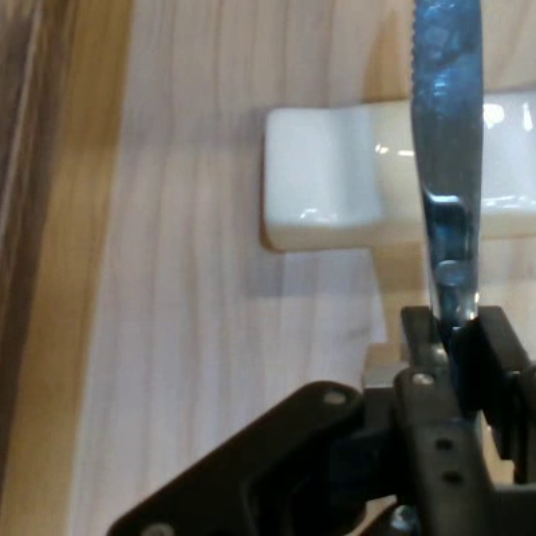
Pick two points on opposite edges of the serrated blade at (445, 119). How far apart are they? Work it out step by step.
Actual size ~ 1.4 cm
Edge pixels: (412, 119), (483, 119)
Apparent size = 483 - 412 = 71 px
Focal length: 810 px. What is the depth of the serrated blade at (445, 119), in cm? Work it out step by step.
Depth = focal length * actual size / apparent size = 810 * 1.4 / 71 = 16.0 cm
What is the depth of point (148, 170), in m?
0.272
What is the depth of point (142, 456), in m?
0.242
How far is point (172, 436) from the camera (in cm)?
24.3
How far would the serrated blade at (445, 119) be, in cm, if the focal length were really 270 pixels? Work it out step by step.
Depth = focal length * actual size / apparent size = 270 * 1.4 / 71 = 5.3 cm
